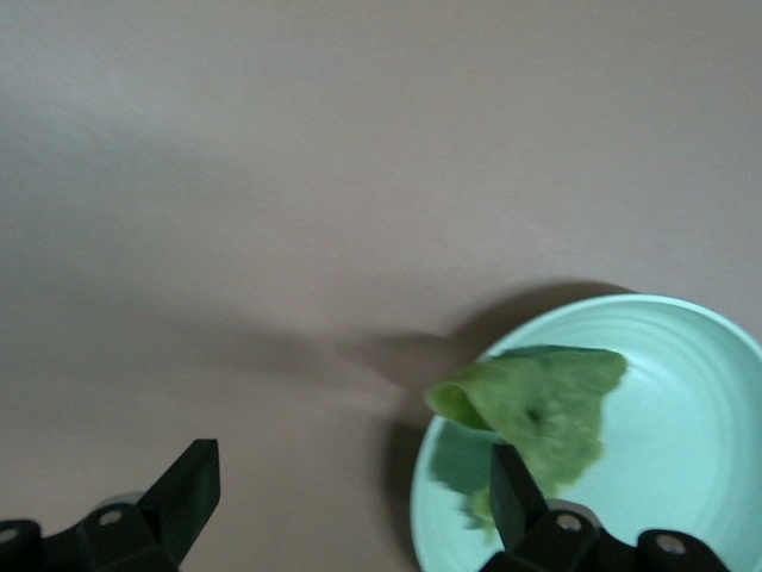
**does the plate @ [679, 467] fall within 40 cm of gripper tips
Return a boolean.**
True

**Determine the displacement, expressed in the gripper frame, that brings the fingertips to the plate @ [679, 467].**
Right: 16.3 cm, down: 3.5 cm and forward: 7.0 cm

